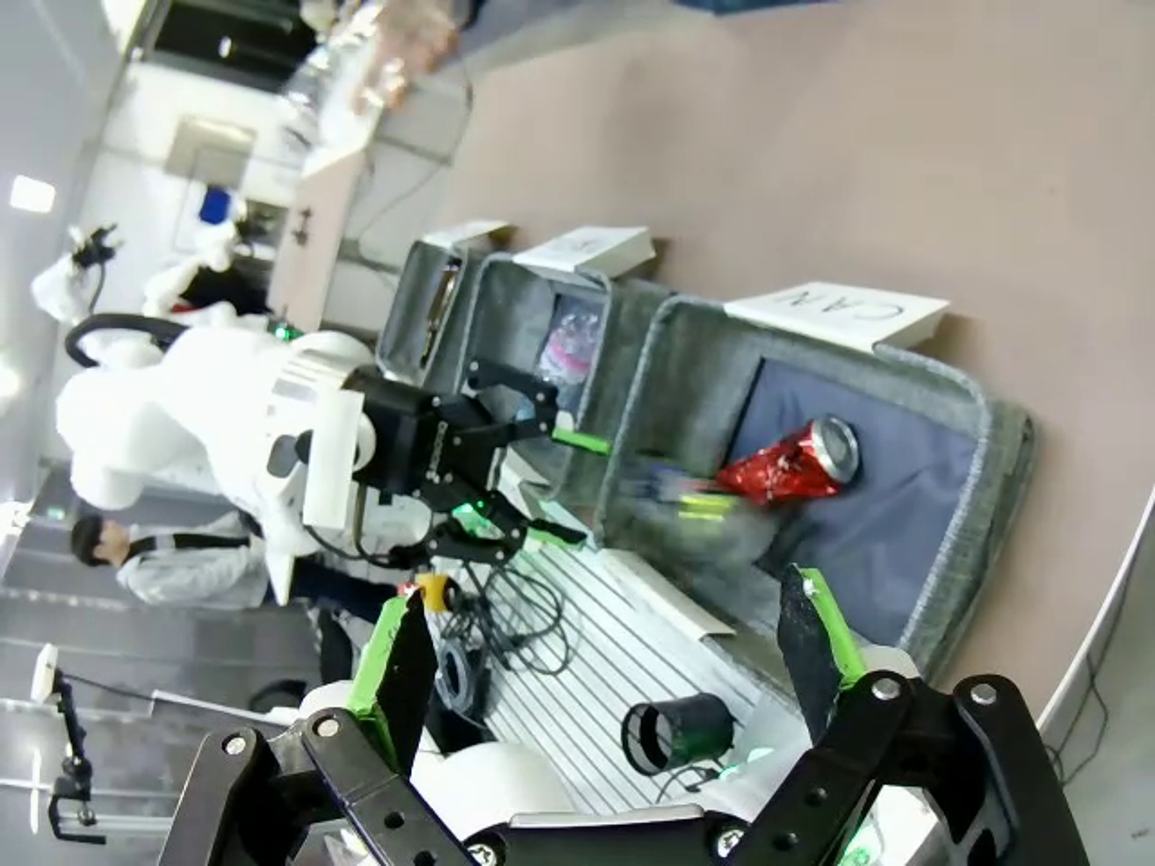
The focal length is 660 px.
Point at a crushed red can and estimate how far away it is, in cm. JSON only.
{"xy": [813, 464], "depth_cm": 44.5}
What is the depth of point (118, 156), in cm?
396.4
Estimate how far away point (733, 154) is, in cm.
59.4
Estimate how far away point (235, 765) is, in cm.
8.5
